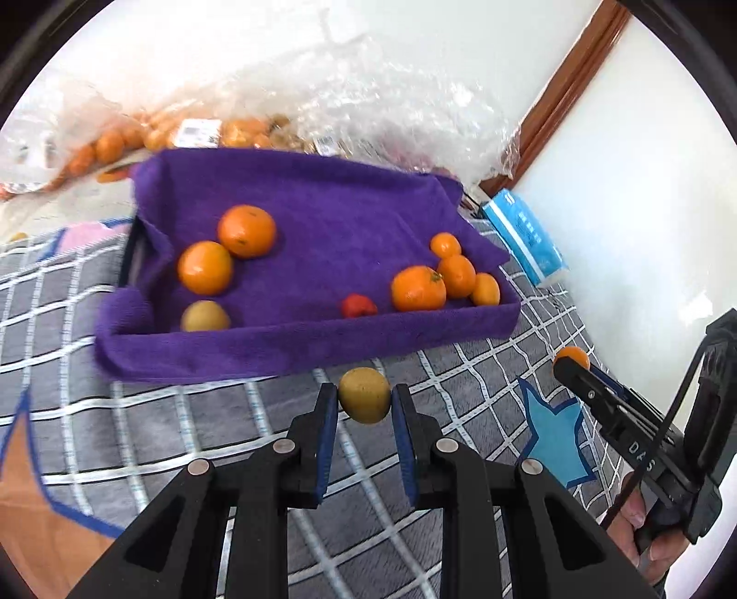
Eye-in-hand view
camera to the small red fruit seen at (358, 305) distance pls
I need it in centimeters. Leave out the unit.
18.4
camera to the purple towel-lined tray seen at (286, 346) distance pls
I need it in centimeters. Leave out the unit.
14.4
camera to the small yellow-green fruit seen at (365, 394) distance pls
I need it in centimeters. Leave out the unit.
11.5
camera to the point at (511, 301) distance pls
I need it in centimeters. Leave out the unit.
25.5
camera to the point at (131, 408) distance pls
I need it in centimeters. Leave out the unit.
11.1
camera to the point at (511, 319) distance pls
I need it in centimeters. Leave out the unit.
25.0
